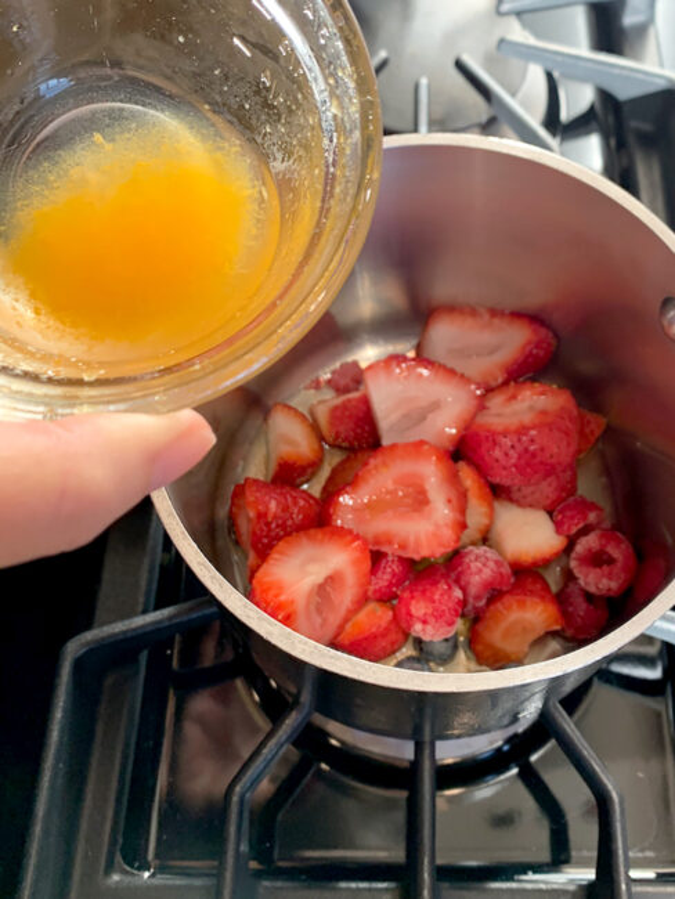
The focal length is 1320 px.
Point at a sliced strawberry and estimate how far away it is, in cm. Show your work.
Location: (404, 501)
Endpoints: (327, 502), (465, 501)
Apparent size = √((465 - 327)² + (502 - 501)²) = 138 px
Actual size ≈ 3.8 cm
Distance = focal length × actual size / apparent size = 1320 × 3.8 / 138 = 36.3 cm
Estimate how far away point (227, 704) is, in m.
0.35
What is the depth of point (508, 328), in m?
0.40
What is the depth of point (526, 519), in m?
0.37
